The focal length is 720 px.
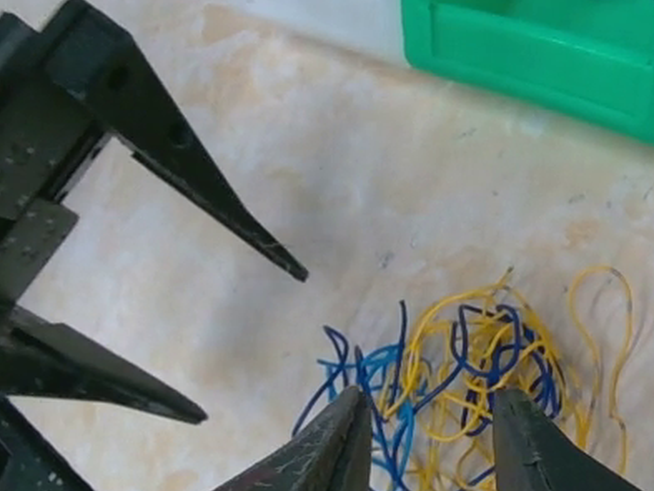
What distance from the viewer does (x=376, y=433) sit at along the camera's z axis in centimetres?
27.6

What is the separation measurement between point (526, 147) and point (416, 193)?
0.171ft

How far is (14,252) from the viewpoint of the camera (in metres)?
0.259

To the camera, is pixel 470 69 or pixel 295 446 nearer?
pixel 295 446

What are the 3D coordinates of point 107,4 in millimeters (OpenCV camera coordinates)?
(-139, -156, 512)

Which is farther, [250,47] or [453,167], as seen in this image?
[250,47]

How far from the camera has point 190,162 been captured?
0.776ft

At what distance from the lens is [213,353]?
35.2 centimetres

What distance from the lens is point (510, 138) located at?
0.296m

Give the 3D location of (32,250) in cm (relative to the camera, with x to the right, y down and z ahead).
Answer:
(-9.9, 0.2, 26.8)

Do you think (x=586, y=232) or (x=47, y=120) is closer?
(x=47, y=120)

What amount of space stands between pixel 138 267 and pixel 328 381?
0.485 feet

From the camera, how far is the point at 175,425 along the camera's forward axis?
0.350m

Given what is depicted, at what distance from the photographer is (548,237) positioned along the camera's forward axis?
0.887 ft

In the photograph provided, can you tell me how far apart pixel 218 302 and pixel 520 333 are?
15.9cm

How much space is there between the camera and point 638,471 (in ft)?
0.726

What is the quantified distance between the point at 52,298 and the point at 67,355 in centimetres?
20.3

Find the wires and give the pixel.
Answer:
(481, 371)
